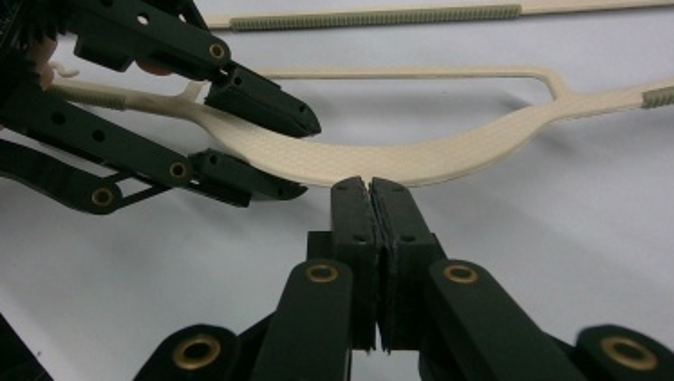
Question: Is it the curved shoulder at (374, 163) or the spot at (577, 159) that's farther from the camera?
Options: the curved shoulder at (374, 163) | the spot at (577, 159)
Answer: the spot at (577, 159)

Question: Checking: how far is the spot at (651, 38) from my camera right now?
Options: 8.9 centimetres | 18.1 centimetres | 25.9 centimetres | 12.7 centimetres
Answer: 18.1 centimetres

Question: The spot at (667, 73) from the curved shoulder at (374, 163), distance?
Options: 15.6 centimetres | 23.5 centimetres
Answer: 15.6 centimetres

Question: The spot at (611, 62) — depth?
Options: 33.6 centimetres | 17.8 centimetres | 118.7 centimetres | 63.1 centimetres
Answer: 17.8 centimetres

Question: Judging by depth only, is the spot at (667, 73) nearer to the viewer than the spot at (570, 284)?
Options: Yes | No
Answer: No

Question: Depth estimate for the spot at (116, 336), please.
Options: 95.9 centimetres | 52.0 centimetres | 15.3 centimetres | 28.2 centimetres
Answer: 15.3 centimetres

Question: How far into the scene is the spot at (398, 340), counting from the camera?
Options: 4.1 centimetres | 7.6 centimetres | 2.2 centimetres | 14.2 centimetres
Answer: 7.6 centimetres

